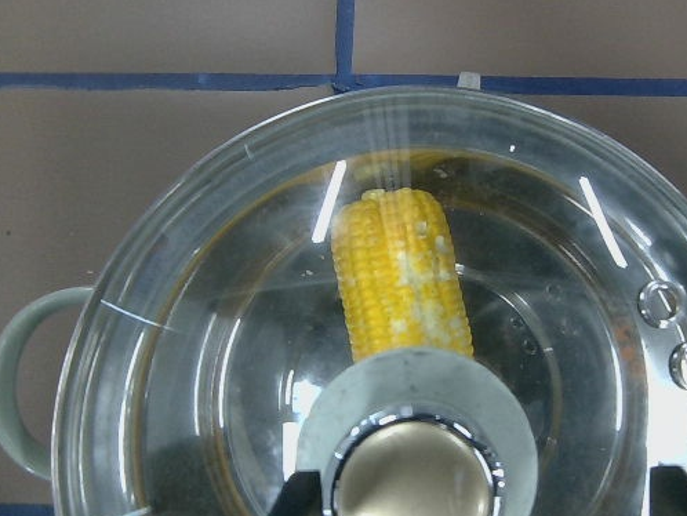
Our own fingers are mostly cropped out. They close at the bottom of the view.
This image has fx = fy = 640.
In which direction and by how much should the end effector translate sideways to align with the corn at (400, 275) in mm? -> left 26
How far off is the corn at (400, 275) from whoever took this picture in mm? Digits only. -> 255
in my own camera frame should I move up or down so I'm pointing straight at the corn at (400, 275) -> up
